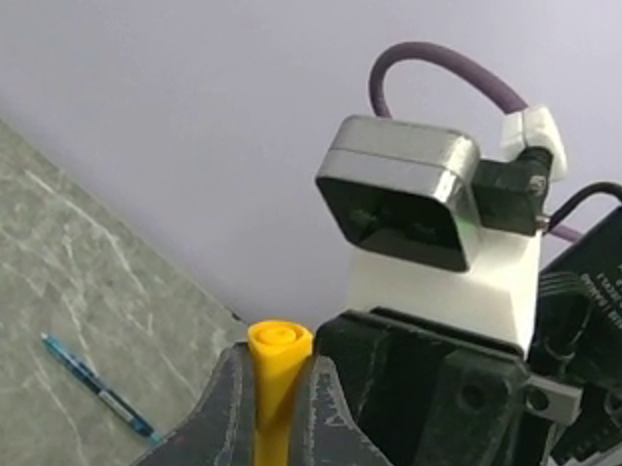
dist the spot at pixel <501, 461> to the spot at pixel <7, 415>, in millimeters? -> About 391 millimeters
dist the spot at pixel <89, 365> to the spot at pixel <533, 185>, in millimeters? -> About 455 millimeters
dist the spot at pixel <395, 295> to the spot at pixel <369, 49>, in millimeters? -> About 497 millimeters
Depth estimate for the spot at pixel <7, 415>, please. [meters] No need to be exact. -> About 0.51 meters
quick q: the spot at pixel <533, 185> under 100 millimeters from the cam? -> No
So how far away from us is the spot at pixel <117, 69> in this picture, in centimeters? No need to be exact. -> About 75 centimeters
